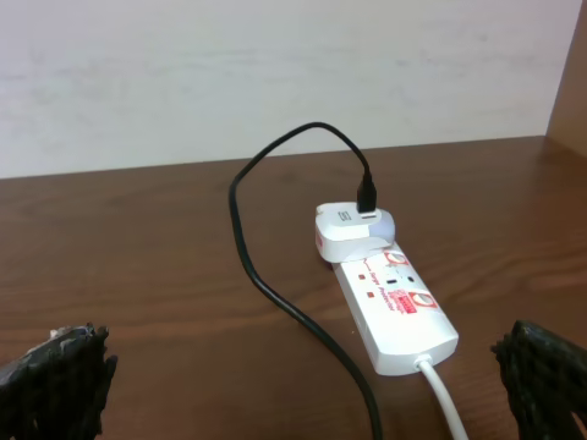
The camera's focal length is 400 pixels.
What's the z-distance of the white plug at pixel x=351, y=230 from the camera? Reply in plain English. From where the picture was taken, the white plug at pixel x=351, y=230 is about 34.2 cm away.
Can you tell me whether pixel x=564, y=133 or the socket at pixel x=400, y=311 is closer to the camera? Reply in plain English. Between the socket at pixel x=400, y=311 and pixel x=564, y=133, the nearer to the camera turns out to be the socket at pixel x=400, y=311.
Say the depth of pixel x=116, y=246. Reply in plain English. The estimated depth of pixel x=116, y=246 from the camera is 41.7 cm.
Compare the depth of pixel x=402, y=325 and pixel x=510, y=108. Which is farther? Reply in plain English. Between pixel x=402, y=325 and pixel x=510, y=108, the greater distance from the camera belongs to pixel x=510, y=108.
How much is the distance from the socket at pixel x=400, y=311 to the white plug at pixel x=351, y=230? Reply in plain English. The real-world distance between the socket at pixel x=400, y=311 and the white plug at pixel x=351, y=230 is approximately 8.1 cm.
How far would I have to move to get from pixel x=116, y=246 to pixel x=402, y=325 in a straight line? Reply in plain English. A straight line from pixel x=116, y=246 to pixel x=402, y=325 would be 30.0 cm long.
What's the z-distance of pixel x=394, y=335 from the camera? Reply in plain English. Pixel x=394, y=335 lies at roughly 27.5 cm from the camera.
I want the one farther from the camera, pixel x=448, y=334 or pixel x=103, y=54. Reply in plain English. Of pixel x=448, y=334 and pixel x=103, y=54, the one farther from the camera is pixel x=103, y=54.
